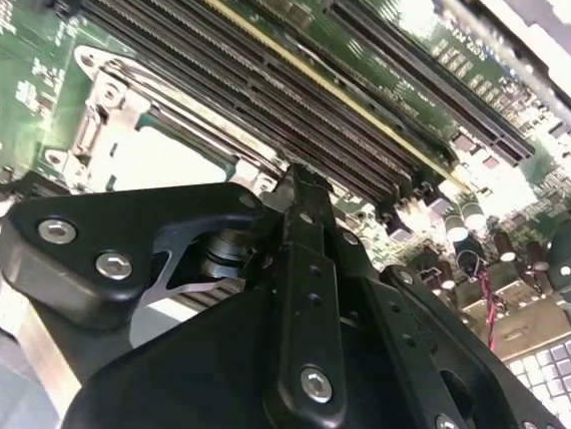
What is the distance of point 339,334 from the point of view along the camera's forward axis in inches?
2.99

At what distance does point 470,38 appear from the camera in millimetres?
125

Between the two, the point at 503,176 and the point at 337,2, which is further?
the point at 503,176

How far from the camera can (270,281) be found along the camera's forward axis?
0.09 meters

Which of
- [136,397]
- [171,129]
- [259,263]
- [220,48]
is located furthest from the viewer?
[171,129]

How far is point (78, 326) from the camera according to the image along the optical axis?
0.07m

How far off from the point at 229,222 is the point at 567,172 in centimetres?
13.4

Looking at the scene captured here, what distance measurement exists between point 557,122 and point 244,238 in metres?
0.12

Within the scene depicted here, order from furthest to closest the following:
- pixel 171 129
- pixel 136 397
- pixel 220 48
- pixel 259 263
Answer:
1. pixel 171 129
2. pixel 220 48
3. pixel 259 263
4. pixel 136 397

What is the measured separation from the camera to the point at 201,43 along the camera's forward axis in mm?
133

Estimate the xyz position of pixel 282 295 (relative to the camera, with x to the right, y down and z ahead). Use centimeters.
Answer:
(-0.1, 1.6, 8.1)

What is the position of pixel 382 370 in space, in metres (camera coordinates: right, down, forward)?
(0.019, 0.030, 0.078)

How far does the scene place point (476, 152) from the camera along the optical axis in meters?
0.15

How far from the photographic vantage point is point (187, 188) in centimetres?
10.1

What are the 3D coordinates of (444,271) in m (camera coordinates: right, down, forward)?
(0.074, 0.026, 0.187)

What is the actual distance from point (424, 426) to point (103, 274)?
5.8 centimetres

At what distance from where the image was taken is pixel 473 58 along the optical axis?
0.13 m

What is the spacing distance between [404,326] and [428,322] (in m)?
0.02

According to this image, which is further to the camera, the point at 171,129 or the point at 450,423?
the point at 171,129

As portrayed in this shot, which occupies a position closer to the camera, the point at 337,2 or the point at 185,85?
the point at 337,2

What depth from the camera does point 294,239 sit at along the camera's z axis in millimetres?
104

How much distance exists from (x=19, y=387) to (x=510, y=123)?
0.23 m

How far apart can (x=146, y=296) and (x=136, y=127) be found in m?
0.09
